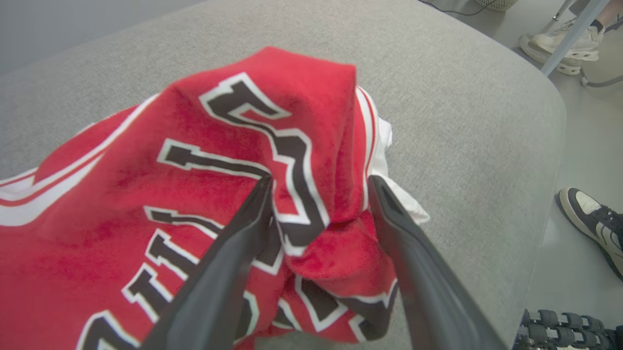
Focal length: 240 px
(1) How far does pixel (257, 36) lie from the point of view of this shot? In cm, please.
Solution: 26.5 centimeters
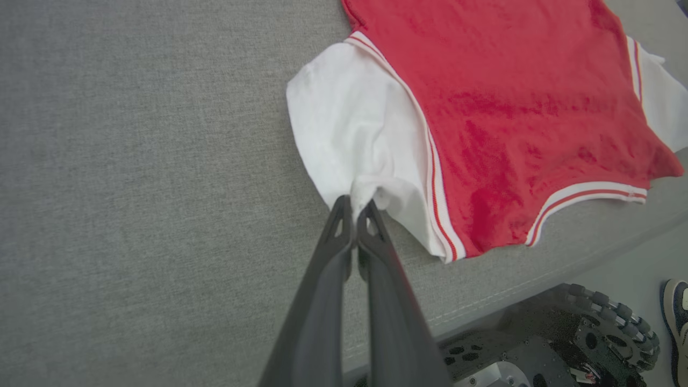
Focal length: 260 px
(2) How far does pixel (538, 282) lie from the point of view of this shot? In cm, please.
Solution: 19.4 centimeters
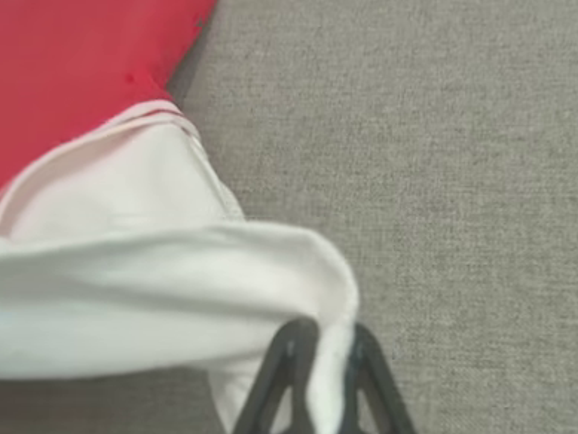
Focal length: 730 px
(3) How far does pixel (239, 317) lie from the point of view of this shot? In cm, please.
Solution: 11.8 centimeters
